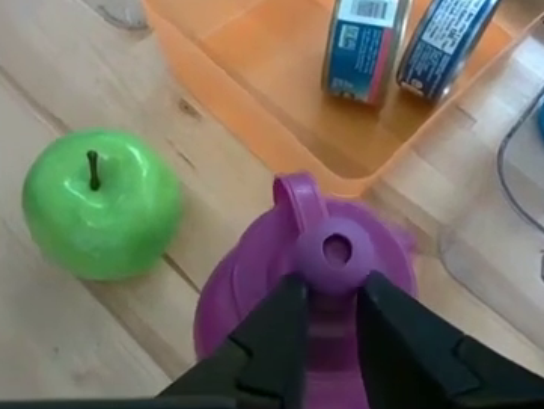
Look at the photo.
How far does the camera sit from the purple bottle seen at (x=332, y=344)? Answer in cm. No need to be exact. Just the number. 11
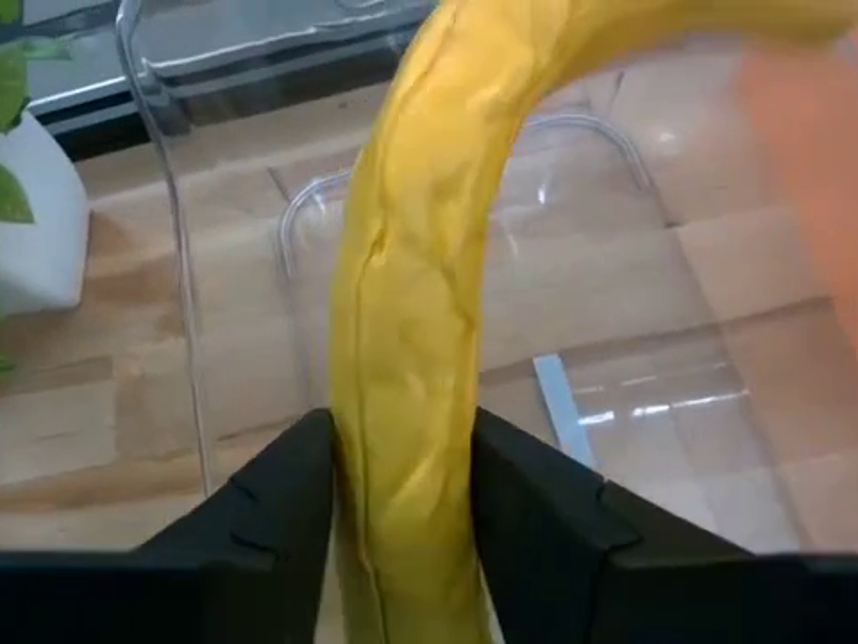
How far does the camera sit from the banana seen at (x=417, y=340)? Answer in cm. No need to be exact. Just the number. 9
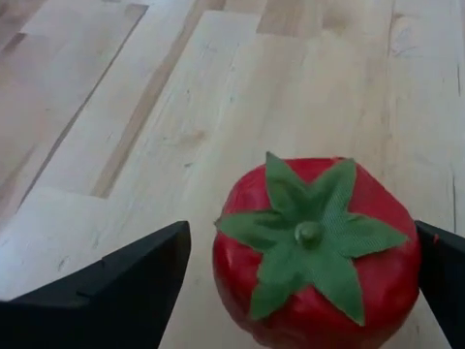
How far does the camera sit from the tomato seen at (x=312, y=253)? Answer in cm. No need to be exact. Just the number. 8
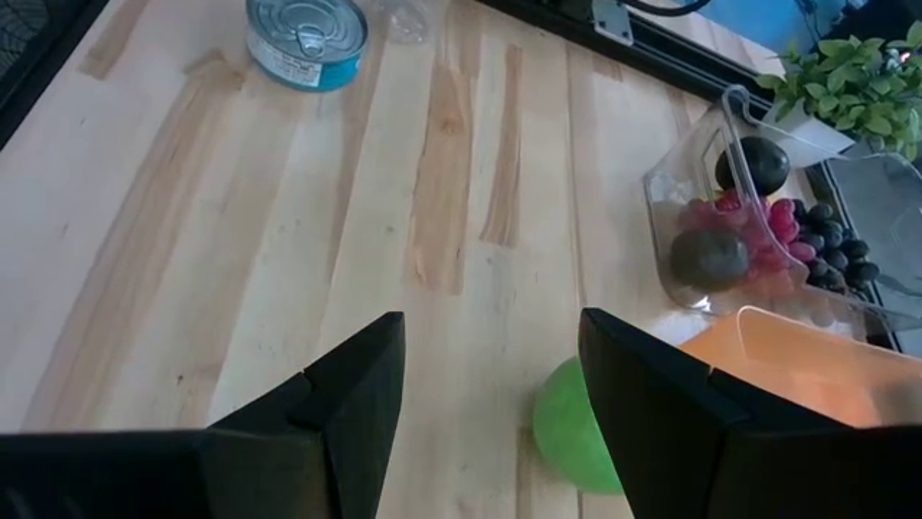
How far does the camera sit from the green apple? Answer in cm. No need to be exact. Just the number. 25
